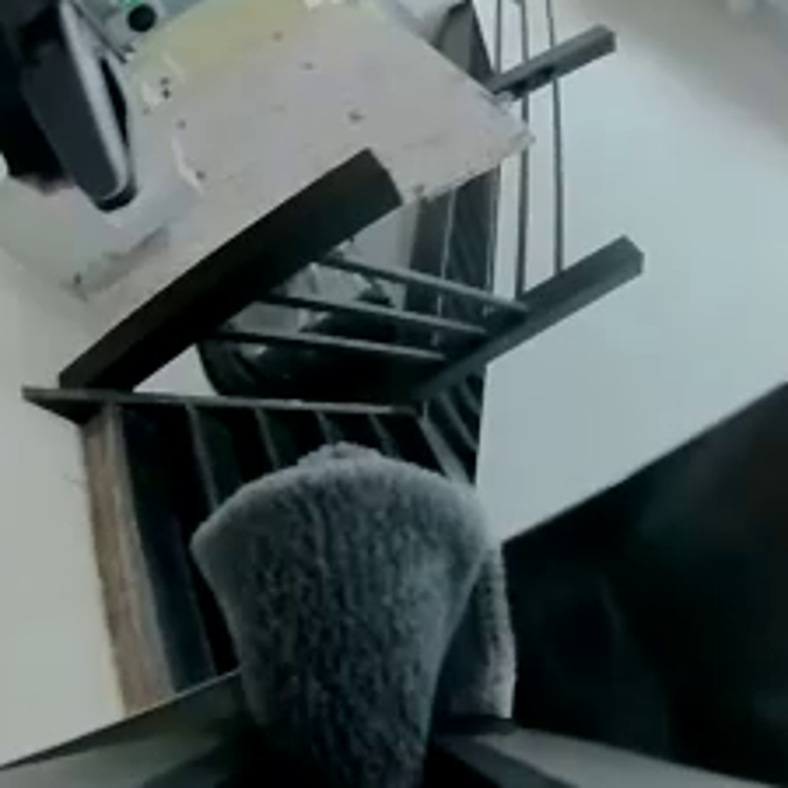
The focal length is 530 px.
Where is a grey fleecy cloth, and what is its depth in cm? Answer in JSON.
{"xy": [348, 569], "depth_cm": 8.6}
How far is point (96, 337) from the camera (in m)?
1.920
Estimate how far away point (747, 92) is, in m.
2.997
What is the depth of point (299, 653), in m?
0.085
